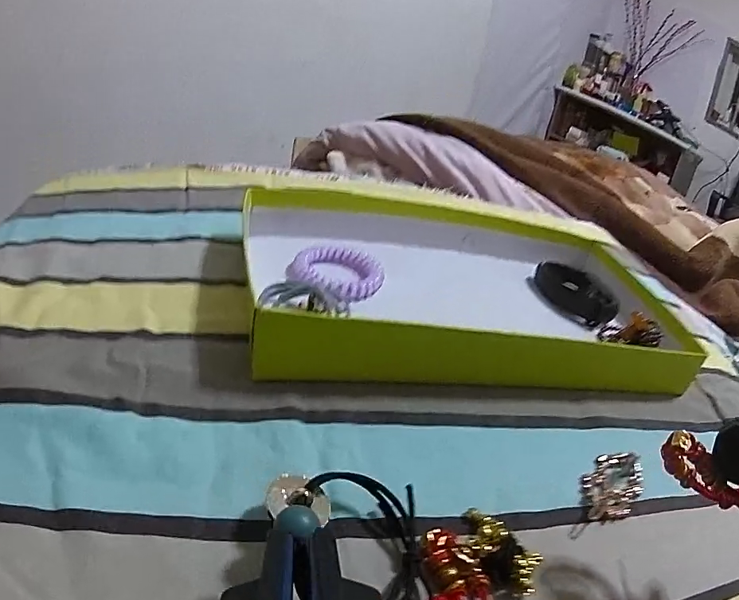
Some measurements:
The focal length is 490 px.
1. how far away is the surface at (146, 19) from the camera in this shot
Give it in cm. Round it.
96cm.
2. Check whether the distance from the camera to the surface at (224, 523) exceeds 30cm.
Nope.
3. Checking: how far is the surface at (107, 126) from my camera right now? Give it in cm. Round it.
103cm.
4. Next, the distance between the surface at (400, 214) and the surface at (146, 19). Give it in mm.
1039mm.
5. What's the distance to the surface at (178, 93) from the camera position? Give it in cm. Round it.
112cm.
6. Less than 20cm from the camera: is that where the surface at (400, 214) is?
Nope.
